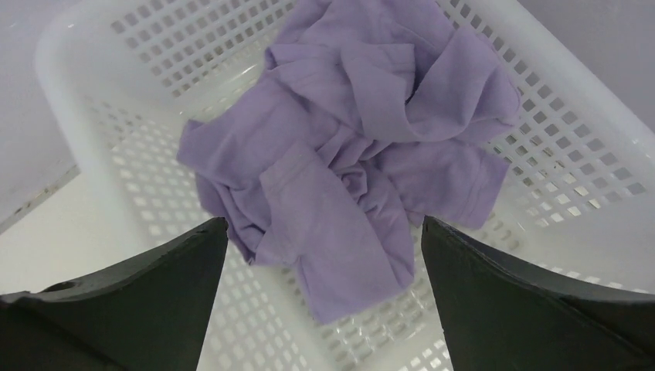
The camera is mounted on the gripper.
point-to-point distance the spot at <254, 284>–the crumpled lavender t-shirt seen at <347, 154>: 11.6 cm
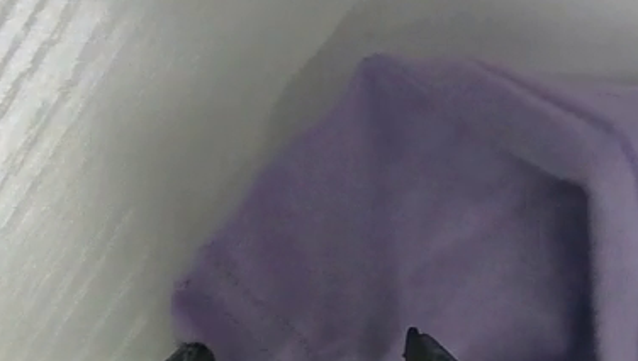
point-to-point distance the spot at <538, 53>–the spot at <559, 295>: 4.8 cm
